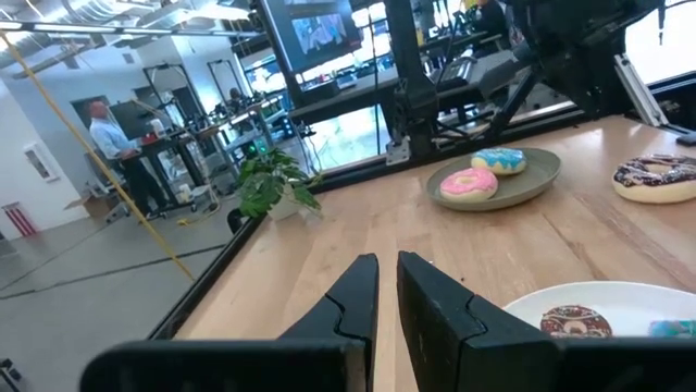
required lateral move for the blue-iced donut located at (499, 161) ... right
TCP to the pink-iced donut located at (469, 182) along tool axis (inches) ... 14.6
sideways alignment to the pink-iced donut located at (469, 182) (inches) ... 6.0 right
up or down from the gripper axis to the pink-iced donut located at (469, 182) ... down
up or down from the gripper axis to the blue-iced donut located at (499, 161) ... down
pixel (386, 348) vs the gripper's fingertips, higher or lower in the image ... lower
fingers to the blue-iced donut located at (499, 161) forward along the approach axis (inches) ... 15.5
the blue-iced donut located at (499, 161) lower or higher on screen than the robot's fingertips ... higher
